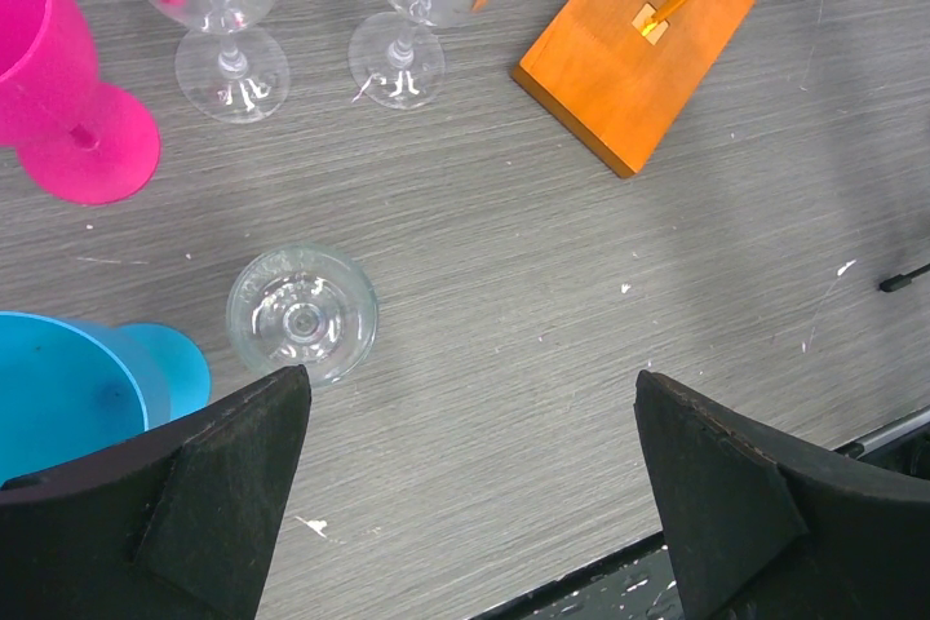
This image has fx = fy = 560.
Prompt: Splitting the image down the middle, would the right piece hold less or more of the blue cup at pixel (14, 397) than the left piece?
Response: less

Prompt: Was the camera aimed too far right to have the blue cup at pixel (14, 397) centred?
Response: yes

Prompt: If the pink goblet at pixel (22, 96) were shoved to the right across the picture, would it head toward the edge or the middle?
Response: the middle

